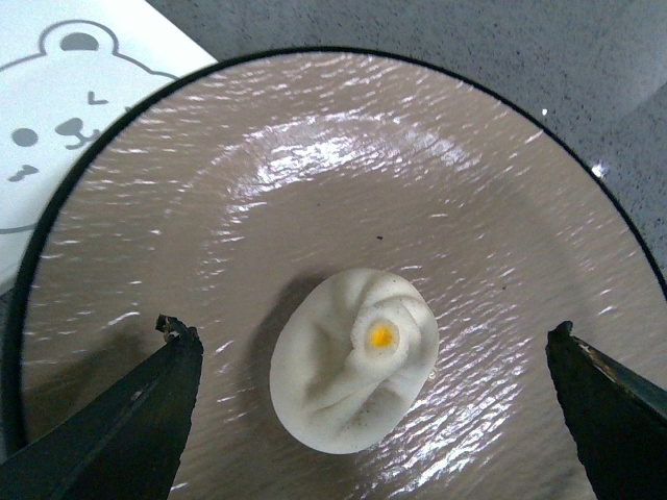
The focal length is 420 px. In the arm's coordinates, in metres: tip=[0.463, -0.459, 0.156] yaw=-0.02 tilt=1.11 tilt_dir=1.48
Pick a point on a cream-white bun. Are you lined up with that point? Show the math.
Cream-white bun: pixel (354, 359)
Where the gripper would land if lowered vertically: (359, 357)
Offset right in the image ≈ -0.001 m
Offset up in the image ≈ -0.001 m
Image right, in the arm's axes = (cos(yaw), sin(yaw)) = (cos(-0.02), sin(-0.02)) = (1.000, -0.020)
Image up, in the arm's axes = (-sin(yaw), cos(yaw)) = (0.020, 1.000)
Move = offset right × image right + offset up × image up = -0.001 × (1.000, -0.020) + (-0.001) × (0.020, 1.000) = (-0.001, -0.001) m
Target = tip + move = (0.463, -0.459) + (-0.001, -0.001) = (0.462, -0.460) m
Distance to move = √((-0.001)² + (-0.001)²) = 0.001 m
Lined up (within 0.02 m)? 0.001 < 0.02, so yes
